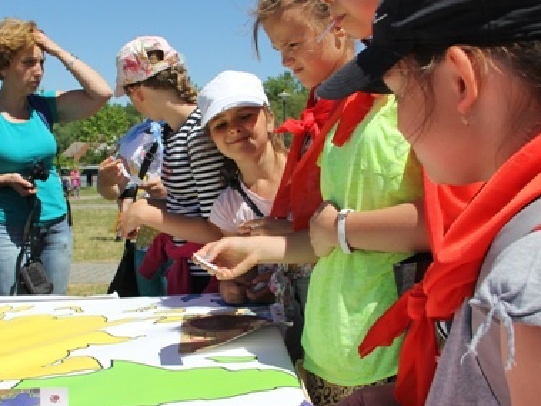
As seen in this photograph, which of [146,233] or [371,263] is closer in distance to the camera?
[371,263]

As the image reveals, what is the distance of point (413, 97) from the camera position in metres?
0.91

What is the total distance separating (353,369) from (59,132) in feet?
234

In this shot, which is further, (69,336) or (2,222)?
(2,222)

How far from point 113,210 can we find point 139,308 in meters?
18.3

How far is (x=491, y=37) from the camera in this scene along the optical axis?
2.67 feet

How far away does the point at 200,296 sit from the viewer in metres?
2.46

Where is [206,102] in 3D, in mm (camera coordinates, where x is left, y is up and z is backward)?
(209, 326, -2176)

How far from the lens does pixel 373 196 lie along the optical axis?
150 cm

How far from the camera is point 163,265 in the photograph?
3.04 m

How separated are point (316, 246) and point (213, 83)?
84 centimetres

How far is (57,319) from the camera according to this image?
215cm

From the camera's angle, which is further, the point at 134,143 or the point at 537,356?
the point at 134,143

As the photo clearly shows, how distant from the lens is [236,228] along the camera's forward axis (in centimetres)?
225

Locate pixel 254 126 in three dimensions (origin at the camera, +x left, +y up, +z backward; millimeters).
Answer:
(51, 241, -2130)

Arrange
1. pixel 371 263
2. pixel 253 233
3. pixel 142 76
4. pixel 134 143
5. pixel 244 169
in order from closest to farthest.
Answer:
pixel 371 263 < pixel 253 233 < pixel 244 169 < pixel 142 76 < pixel 134 143

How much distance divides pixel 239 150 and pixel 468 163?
130cm

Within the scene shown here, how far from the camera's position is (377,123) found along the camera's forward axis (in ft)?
4.88

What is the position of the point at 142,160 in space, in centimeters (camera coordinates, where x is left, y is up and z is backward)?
(61, 20, -315)

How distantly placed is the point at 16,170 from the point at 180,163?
1.40 metres

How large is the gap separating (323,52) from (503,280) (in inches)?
52.8

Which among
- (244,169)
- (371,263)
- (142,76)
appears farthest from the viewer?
(142,76)

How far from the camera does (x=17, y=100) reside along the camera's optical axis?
11.7 feet
